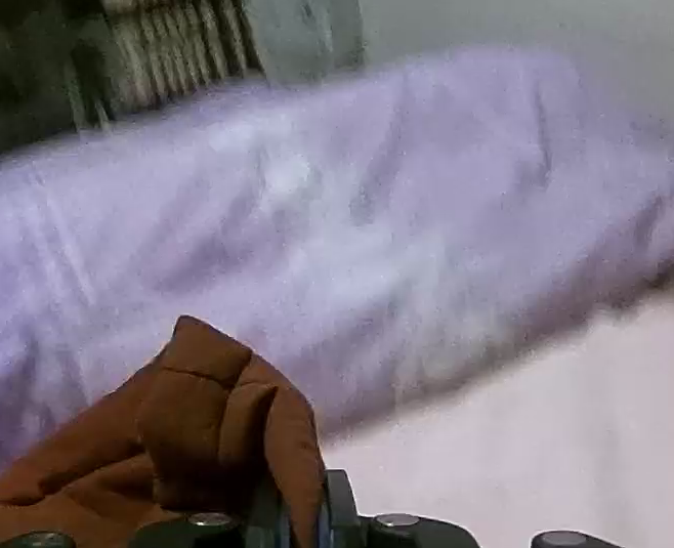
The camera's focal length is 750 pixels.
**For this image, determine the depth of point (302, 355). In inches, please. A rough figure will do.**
The depth is 16 inches.

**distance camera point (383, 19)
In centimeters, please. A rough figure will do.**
I'd estimate 217 centimeters.

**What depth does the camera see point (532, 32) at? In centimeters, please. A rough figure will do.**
About 157 centimeters from the camera.

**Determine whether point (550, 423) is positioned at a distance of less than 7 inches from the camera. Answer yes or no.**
no

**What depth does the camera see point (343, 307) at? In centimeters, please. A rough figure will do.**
Approximately 44 centimeters.

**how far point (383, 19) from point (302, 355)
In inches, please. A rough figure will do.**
It comes to 76 inches.

